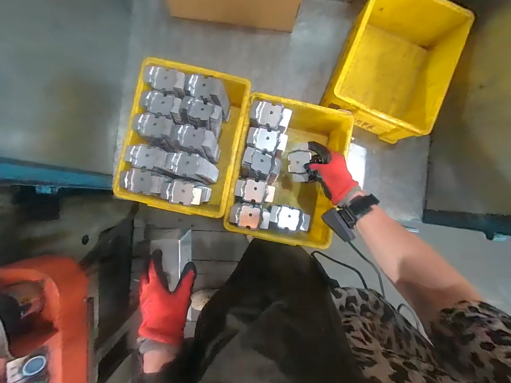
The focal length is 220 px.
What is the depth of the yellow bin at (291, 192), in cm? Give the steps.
Endpoints: (304, 102), (276, 242)
Actual size: about 37.1 cm
Apparent size = sqrt((304 - 276)^2 + (242 - 102)^2) = 143 px
Distance = focal length * actual size / apparent size = 220 * 37.1 / 143 = 57.1 cm
